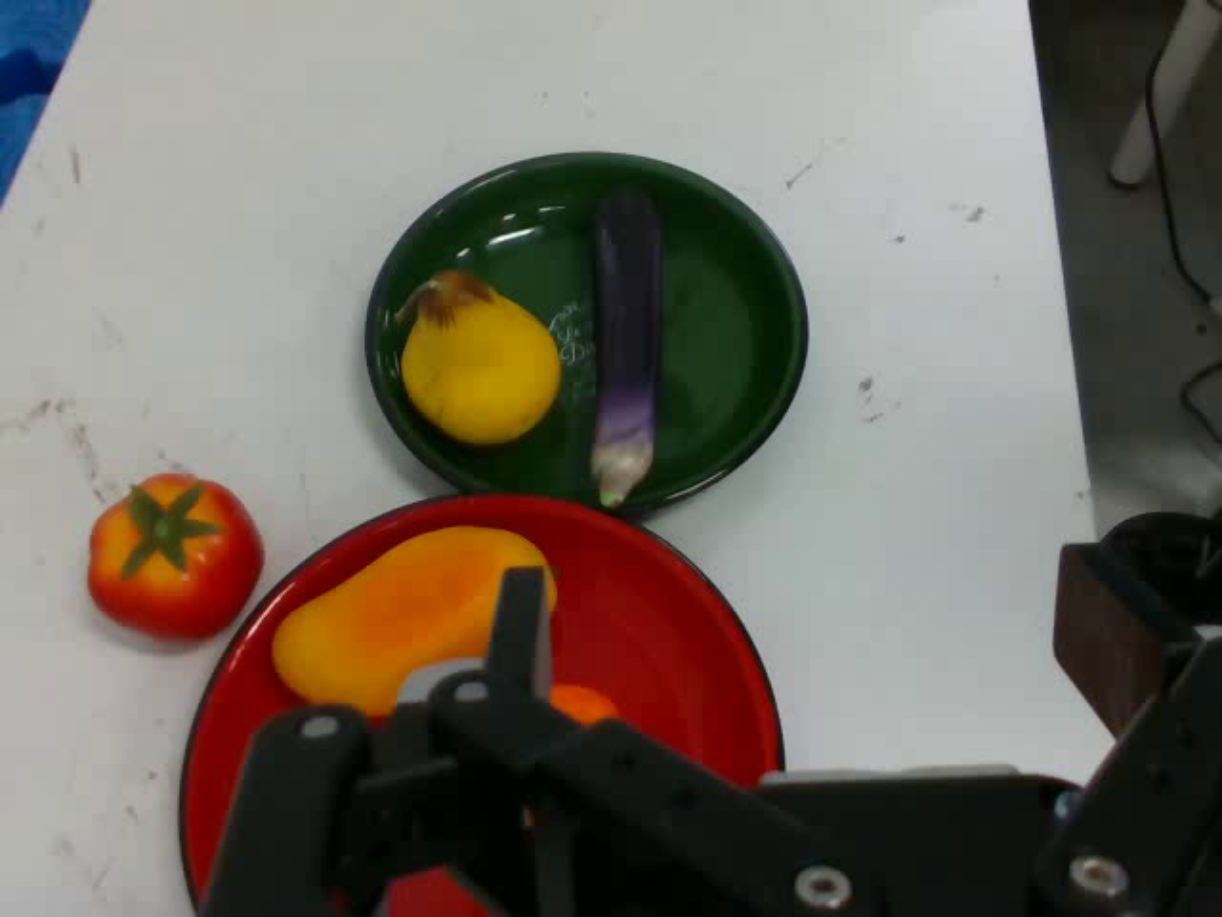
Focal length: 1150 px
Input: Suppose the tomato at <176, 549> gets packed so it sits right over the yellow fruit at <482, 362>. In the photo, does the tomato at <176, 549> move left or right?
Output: Right
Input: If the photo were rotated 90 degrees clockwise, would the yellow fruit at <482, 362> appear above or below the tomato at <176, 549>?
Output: Below
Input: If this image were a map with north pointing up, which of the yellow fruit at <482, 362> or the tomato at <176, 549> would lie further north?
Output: The yellow fruit
